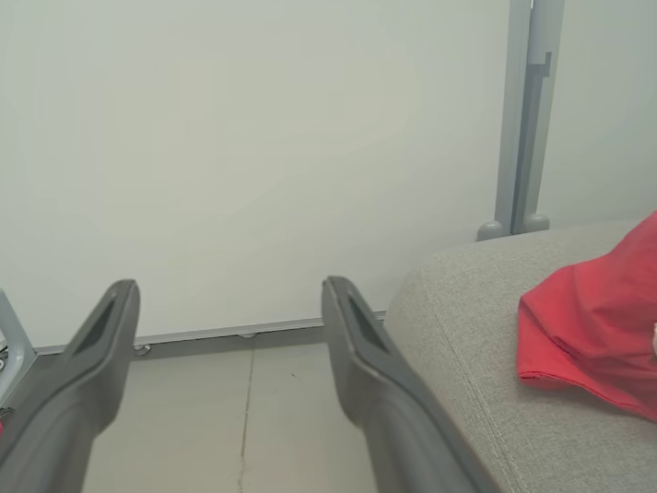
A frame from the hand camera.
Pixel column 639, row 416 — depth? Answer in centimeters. 32.8 centimeters
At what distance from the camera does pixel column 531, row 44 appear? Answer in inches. 29.3 inches
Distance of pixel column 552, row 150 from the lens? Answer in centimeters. 82.4 centimeters
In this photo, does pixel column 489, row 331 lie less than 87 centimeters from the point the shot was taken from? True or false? true
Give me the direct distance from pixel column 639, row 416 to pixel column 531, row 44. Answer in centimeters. 59.1 centimeters
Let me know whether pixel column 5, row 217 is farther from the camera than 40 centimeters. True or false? true
